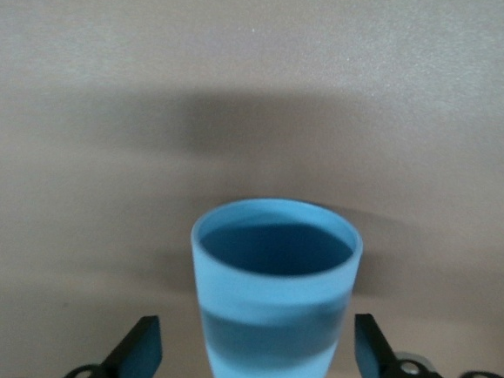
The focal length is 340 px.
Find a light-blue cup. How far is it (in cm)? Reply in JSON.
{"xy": [275, 260], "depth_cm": 19.5}
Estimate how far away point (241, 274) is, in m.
0.129
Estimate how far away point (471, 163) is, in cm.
17.2
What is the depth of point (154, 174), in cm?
19.7
